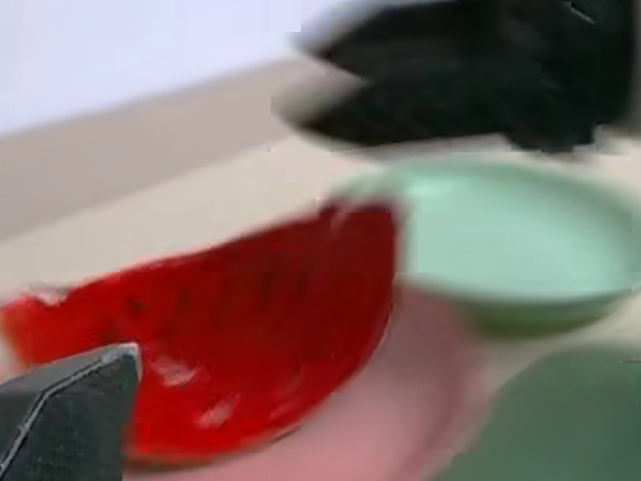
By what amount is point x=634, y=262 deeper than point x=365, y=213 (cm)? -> 12.9
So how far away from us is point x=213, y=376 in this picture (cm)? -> 30.2
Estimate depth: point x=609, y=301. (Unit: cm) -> 36.9
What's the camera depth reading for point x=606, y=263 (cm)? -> 42.9
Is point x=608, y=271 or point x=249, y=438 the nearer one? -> point x=249, y=438
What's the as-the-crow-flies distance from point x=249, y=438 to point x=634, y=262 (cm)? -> 25.5
